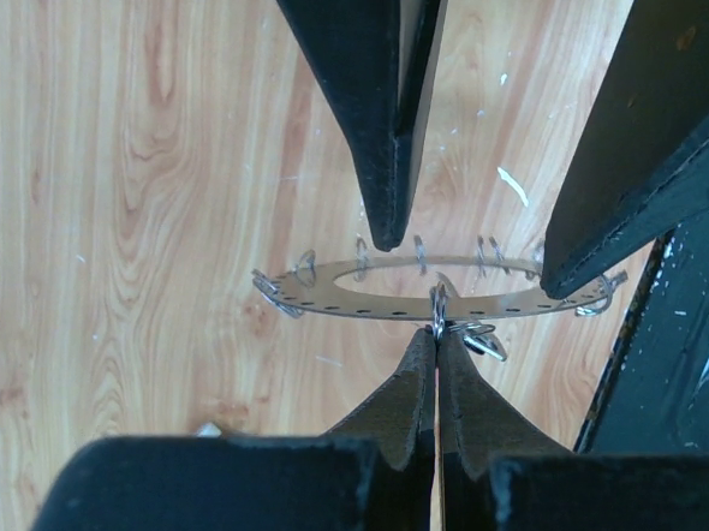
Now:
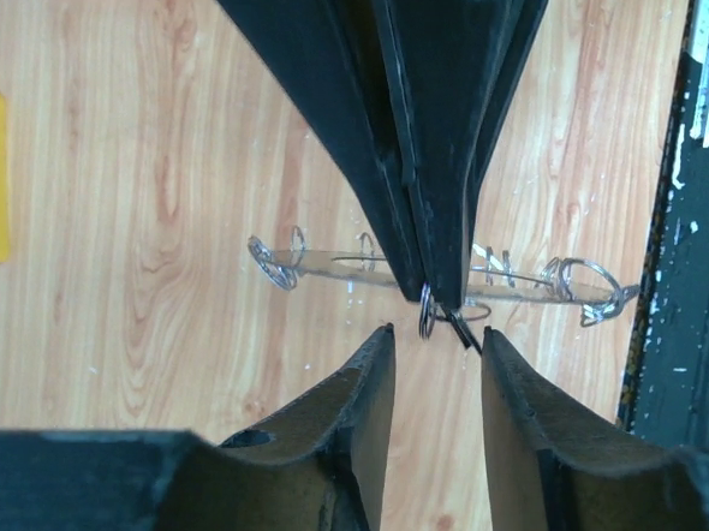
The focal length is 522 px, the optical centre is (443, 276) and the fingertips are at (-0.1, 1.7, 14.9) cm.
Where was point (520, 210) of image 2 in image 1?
[552, 138]
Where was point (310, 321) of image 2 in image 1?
[318, 230]
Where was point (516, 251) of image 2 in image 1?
[541, 180]
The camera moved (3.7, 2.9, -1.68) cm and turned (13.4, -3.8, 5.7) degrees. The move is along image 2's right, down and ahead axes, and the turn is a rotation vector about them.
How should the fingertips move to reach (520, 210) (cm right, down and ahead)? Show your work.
Match in image 1: (552, 138)
Lens distortion: small
Without the rotation = (552, 138) rotated by (-13.4, 3.8, -5.7) degrees = (576, 250)
Shift in x = 576 − 520 = 56 px
Pixels from centre = 576 − 443 = 133 px
Depth = (focal length × move right − pixels from centre × move ahead) ÷ shift = (522 × 3.7 − 133 × (-1.68)) ÷ 56 = (1931.4 − (-223.44)) ÷ 56 = 2154.84 ÷ 56 = 38.5 cm
Right of the camera = (x − centre x) × depth ÷ focal length = (520 − 443) × 38.5 ÷ 522 = 5.7 cm
Down from the camera = (y − centre y) × depth ÷ focal length = (210 − 276) × 38.5 ÷ 522 = -4.9 cm
Offset = (right, down, depth) − fingertips = (5.7, -4.9, 38.5) − (-0.1, 1.7, 14.9) = (5.8, -6.6, 23.6) cm
Between the fingers? no
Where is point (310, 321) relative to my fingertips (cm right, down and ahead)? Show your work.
Match in image 1: (318, 230)
Lens distortion: small
Without the rotation = (318, 230) rotated by (-13.4, 3.8, -5.7) degrees = (355, 363)
Shift in x = 355 − 310 = 45 px
Pixels from centre = 355 − 443 = -88 px
Depth = (focal length × move right − pixels from centre × move ahead) ÷ shift = (522 × 3.7 − (-88) × (-1.68)) ÷ 45 = (1931.4 − 147.84) ÷ 45 = 1783.56 ÷ 45 = 39.6 cm
Right of the camera = (x − centre x) × depth ÷ focal length = (310 − 443) × 39.6 ÷ 522 = -10.1 cm
Down from the camera = (y − centre y) × depth ÷ focal length = (321 − 276) × 39.6 ÷ 522 = 3.4 cm
Offset = (right, down, depth) − fingertips = (-10.1, 3.4, 39.6) − (-0.1, 1.7, 14.9) = (-10.0, 1.7, 24.7) cm
Between the fingers? no
